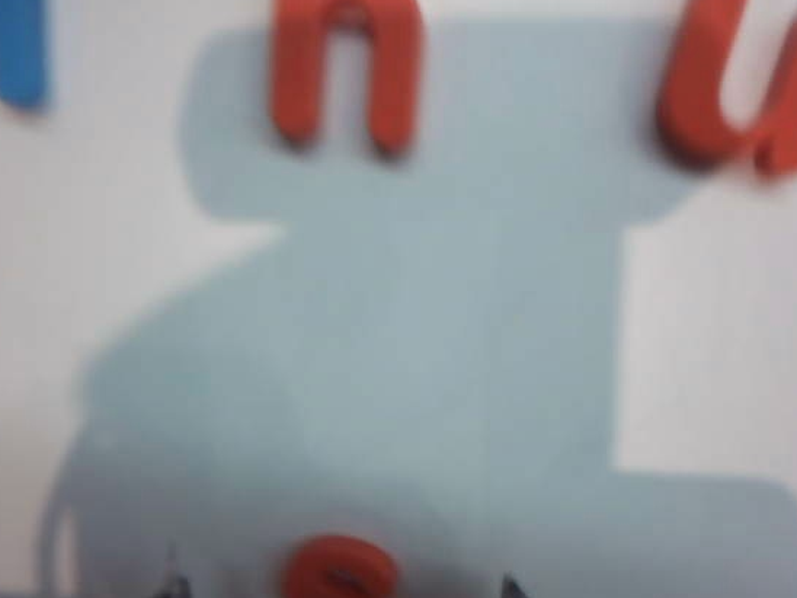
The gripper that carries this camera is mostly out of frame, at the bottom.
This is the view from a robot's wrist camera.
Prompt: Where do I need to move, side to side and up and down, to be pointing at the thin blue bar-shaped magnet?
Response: 2.0 inches to the left; 2.6 inches up

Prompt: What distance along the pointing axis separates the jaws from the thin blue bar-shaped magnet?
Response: about 1.8 inches

